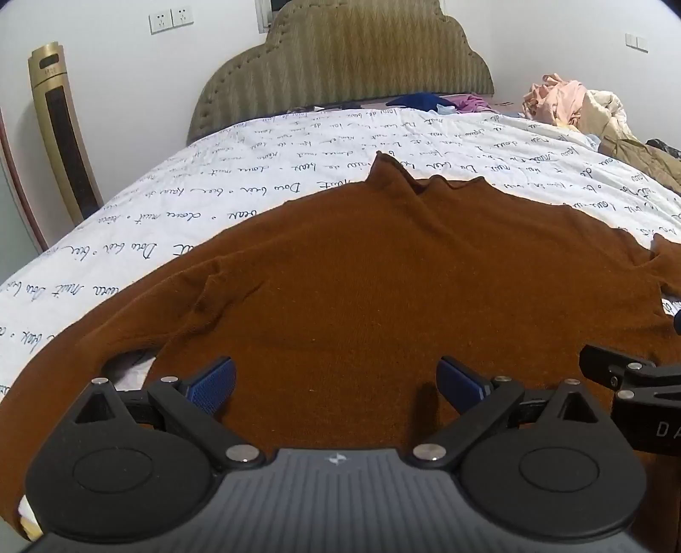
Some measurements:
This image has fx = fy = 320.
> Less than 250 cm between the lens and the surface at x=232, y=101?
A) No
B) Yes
B
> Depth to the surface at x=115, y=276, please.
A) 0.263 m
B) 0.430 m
A
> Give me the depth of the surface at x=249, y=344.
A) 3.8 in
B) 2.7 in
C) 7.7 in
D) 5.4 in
C
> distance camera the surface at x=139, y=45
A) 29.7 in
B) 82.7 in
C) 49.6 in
A
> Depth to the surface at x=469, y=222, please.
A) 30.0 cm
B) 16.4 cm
A
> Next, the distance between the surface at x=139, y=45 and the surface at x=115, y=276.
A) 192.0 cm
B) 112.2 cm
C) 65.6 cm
B
